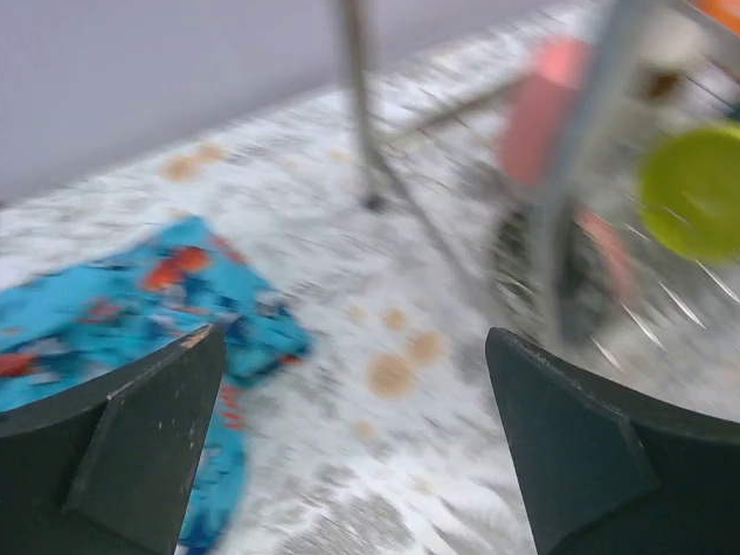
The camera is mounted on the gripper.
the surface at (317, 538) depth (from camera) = 36.0 centimeters
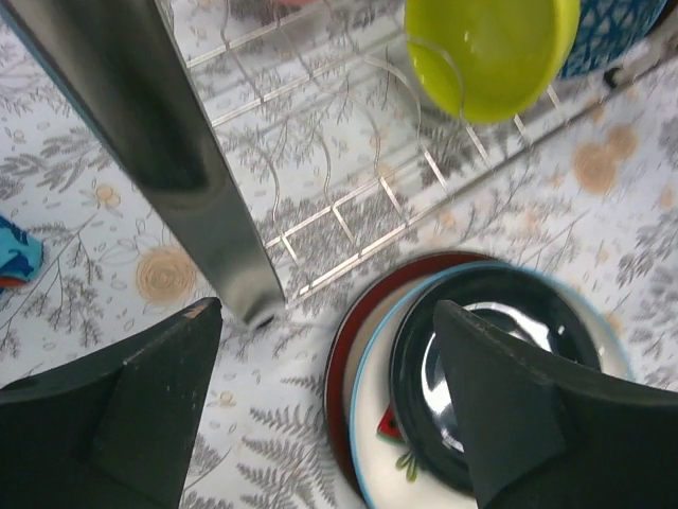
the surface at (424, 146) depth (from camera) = 33.5 centimeters
